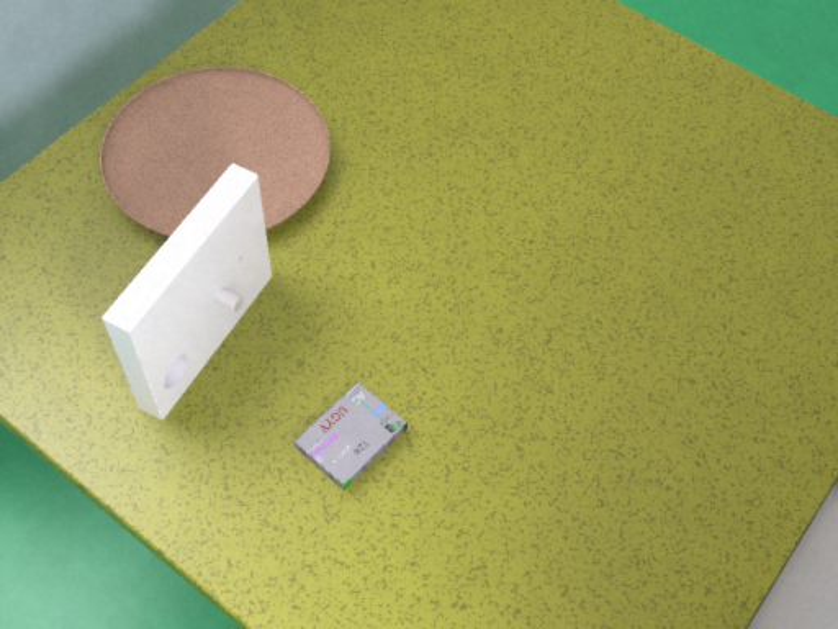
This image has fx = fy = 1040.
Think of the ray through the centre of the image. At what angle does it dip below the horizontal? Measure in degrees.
58°

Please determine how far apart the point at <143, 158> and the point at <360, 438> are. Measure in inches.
15 inches

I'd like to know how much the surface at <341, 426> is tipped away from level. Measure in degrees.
0°

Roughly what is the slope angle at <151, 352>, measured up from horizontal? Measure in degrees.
90°

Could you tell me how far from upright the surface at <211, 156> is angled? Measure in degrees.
90°

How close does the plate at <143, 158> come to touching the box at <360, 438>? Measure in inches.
7 inches

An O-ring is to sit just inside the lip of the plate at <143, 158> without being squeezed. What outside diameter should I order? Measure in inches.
9 inches

